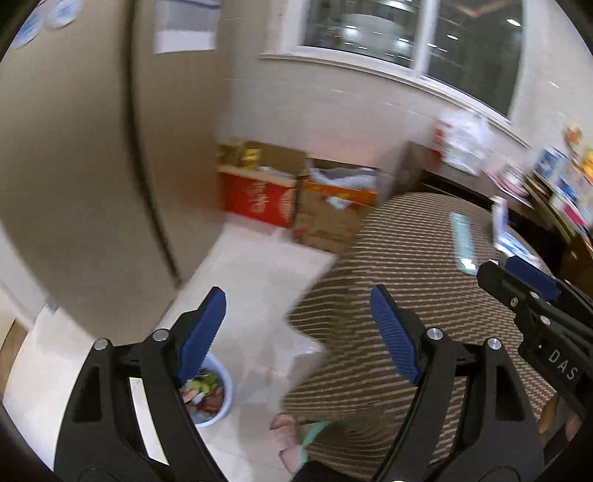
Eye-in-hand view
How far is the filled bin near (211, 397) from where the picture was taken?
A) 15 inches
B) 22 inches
B
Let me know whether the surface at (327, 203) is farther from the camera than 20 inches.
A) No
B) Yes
B
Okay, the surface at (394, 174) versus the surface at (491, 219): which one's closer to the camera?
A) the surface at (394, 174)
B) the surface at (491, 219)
B
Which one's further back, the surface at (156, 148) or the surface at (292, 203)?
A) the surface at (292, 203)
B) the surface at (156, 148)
A
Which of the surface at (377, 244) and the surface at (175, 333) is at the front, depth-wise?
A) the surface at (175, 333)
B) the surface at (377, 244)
A
